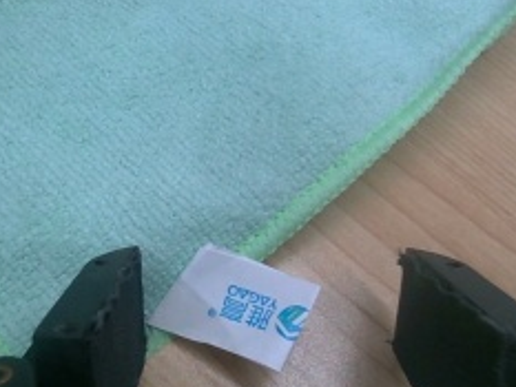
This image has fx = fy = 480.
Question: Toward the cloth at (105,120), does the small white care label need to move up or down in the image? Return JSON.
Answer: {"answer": "up"}

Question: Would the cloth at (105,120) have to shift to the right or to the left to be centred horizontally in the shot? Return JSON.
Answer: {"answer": "right"}

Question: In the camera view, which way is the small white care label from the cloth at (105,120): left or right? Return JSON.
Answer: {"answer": "right"}

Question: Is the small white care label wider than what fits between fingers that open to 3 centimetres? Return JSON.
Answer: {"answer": false}

